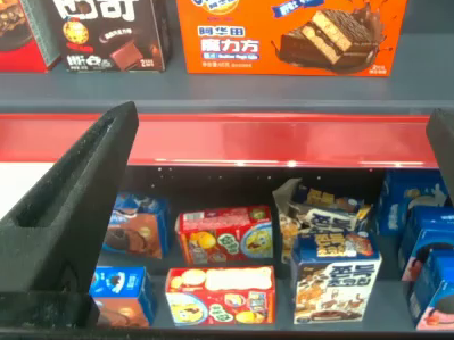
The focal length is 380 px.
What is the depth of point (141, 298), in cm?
48.2
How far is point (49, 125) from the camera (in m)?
0.277
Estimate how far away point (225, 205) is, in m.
0.571
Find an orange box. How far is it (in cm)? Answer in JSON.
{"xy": [291, 5], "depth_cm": 26.7}
